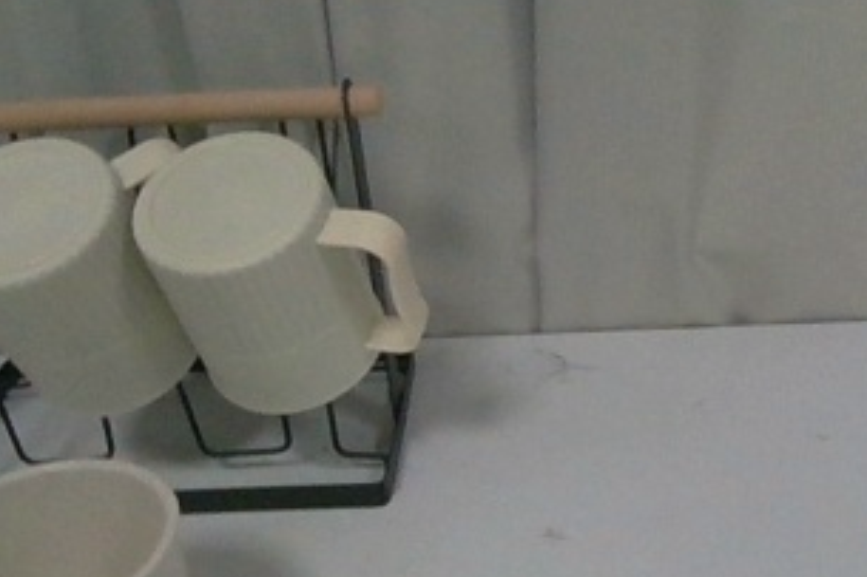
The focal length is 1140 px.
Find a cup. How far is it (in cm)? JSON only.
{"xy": [243, 237], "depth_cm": 42.5}
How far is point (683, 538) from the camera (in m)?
0.49
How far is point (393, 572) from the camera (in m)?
0.48
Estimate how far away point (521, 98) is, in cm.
55.0
